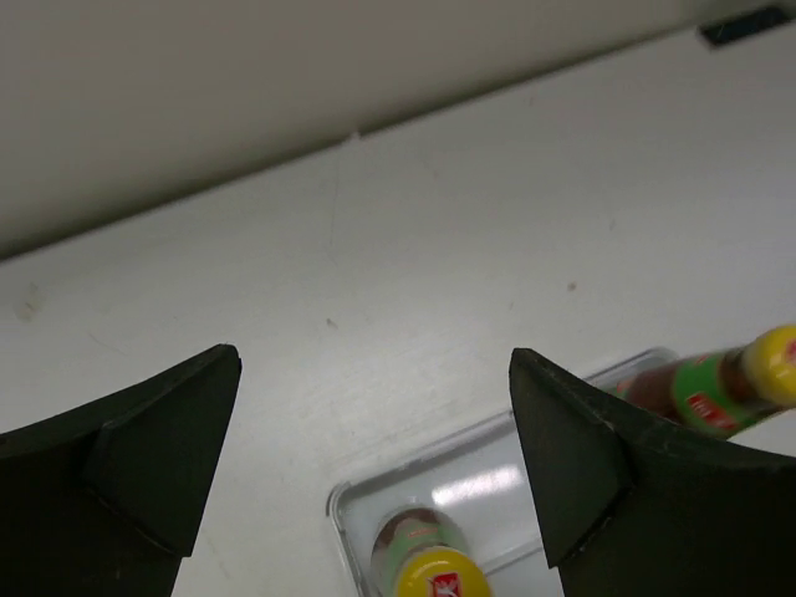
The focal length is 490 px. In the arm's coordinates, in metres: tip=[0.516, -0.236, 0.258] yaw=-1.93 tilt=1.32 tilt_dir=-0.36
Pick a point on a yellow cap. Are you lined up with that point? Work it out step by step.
Yellow cap: at (769, 357)
Spot straight below the gripper: (383, 460)
Error right in the picture ≈ 0.157 m
Error up in the picture ≈ 0.015 m
Picture right, in the arm's axes = (cos(yaw), sin(yaw)) = (cos(-1.93), sin(-1.93)) = (-0.352, -0.936)
Picture up, in the arm's axes = (-sin(yaw), cos(yaw)) = (0.936, -0.352)
Move = error right × picture right + error up × picture up = 0.157 × (-0.352, -0.936) + 0.015 × (0.936, -0.352) = (-0.041, -0.152) m
Goal = tip + move = (0.516, -0.236) + (-0.041, -0.152) = (0.475, -0.388) m
Length of the move = √((-0.041)² + (-0.152)²) = 0.157 m
Lined up (within 0.02 m)? 0.157 ≥ 0.02, so no
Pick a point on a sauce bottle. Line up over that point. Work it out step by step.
Sauce bottle: at (723, 392)
Spot straight below the gripper: (383, 460)
Error right in the picture ≈ 0.157 m
Error up in the picture ≈ 0.009 m
Picture right, in the arm's axes = (cos(yaw), sin(yaw)) = (cos(-1.93), sin(-1.93)) = (-0.352, -0.936)
Picture up, in the arm's axes = (-sin(yaw), cos(yaw)) = (0.936, -0.352)
Move = error right × picture right + error up × picture up = 0.157 × (-0.352, -0.936) + 0.009 × (0.936, -0.352) = (-0.047, -0.150) m
Goal = tip + move = (0.516, -0.236) + (-0.047, -0.150) = (0.469, -0.386) m
Length of the move = √((-0.047)² + (-0.150)²) = 0.157 m
Lined up already (within 0.02 m)? 0.157 ≥ 0.02, so no
